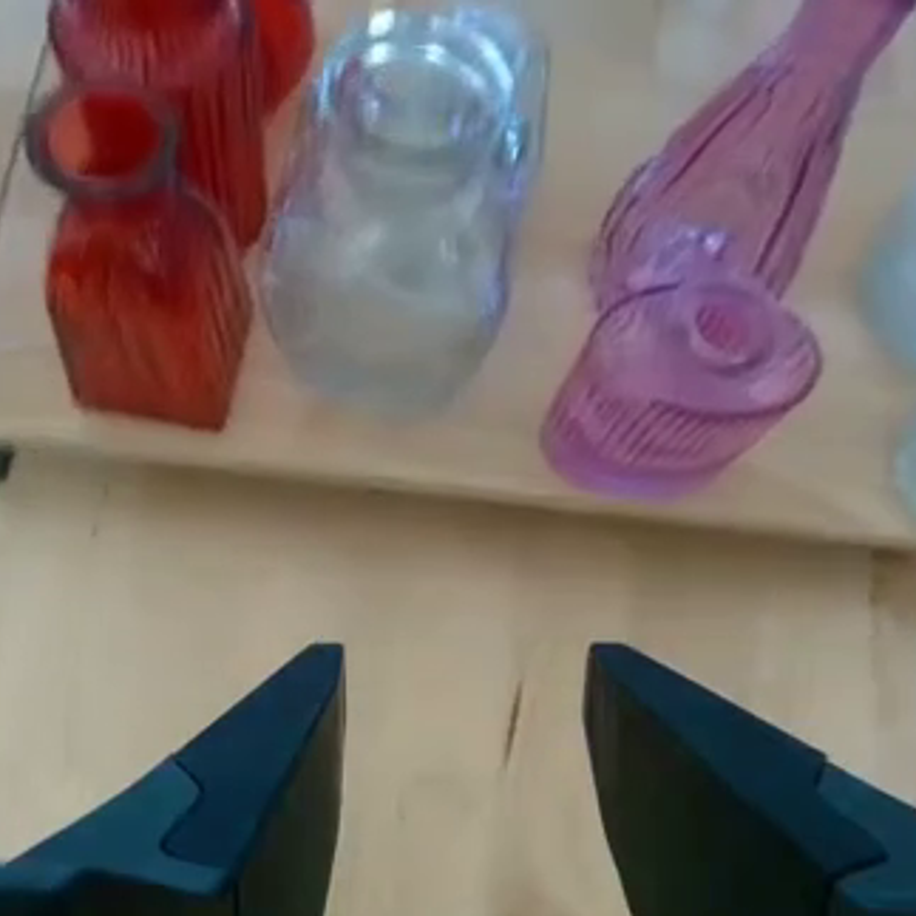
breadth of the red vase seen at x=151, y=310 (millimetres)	57
